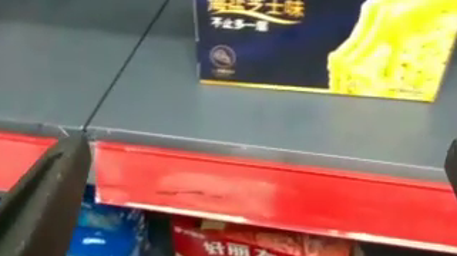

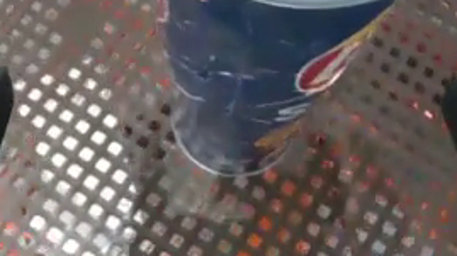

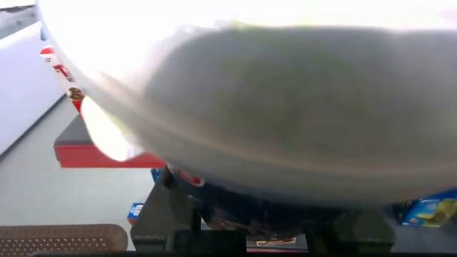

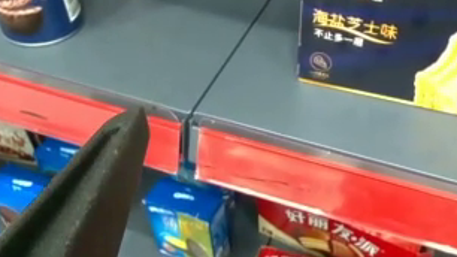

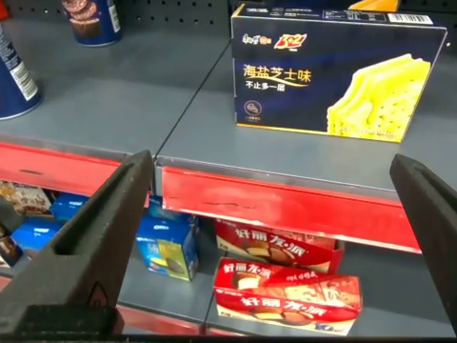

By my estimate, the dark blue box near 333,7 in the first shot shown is 297 millimetres from the camera.
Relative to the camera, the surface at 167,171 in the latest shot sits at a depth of 288 millimetres.
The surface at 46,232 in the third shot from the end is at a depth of 319 millimetres.
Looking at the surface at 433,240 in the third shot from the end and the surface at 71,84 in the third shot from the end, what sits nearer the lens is the surface at 71,84 in the third shot from the end.
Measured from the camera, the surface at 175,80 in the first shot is 341 millimetres away.
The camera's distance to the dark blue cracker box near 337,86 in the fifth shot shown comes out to 275 millimetres.
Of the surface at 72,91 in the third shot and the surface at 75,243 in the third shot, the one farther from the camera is the surface at 72,91 in the third shot.
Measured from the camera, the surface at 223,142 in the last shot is 303 millimetres away.
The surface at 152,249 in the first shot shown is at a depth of 706 millimetres.
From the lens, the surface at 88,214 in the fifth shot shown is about 90 millimetres away.
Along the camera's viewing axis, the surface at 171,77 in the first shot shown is 344 millimetres out.
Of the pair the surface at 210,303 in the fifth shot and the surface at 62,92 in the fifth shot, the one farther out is the surface at 210,303 in the fifth shot.
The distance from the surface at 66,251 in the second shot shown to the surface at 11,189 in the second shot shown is 46 millimetres.
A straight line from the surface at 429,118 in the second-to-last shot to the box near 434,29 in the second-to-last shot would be 69 millimetres long.
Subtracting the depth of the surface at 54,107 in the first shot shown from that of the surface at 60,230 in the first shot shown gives -217 millimetres.
